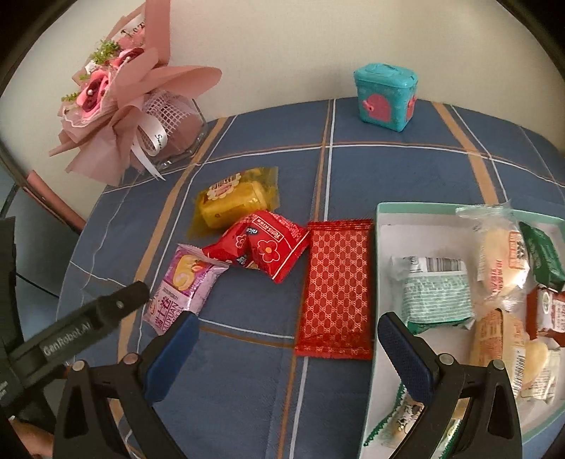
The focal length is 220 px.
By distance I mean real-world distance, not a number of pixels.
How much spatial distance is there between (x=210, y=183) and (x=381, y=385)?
308 millimetres

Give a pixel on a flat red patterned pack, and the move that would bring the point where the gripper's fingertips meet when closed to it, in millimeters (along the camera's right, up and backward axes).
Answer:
(335, 286), offset (39, 5, -42)

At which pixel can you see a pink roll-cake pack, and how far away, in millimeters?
(184, 286), 181 millimeters

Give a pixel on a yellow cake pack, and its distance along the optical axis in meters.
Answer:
(235, 203), 0.204 meters

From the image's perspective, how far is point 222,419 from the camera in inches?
5.69

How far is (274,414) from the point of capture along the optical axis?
141 millimetres

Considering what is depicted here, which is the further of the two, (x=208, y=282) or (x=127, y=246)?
(x=127, y=246)

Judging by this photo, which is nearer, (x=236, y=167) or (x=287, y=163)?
(x=287, y=163)

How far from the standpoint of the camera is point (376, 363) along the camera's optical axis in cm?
13.9

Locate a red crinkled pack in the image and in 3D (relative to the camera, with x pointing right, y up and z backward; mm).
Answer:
[263,249], at (-17, -1, -164)

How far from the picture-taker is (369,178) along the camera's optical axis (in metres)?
0.218

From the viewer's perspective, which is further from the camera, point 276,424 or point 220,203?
point 220,203

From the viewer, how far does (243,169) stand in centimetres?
28.0

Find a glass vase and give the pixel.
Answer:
[198,136]

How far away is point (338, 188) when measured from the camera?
0.732ft

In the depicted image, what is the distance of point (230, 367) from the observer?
169mm

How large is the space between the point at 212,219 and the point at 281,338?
13.4 cm

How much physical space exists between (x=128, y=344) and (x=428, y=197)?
39.5 centimetres

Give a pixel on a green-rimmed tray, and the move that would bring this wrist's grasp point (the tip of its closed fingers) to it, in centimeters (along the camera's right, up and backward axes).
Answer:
[381,212], offset (8.2, 6.7, -4.6)

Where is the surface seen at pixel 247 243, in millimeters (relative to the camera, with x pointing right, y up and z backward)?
(-32, 4, -177)

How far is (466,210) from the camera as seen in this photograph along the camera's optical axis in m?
0.136

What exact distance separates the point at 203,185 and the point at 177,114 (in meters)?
0.118

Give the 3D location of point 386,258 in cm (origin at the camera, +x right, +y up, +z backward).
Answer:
(8.7, -0.9, -17.3)
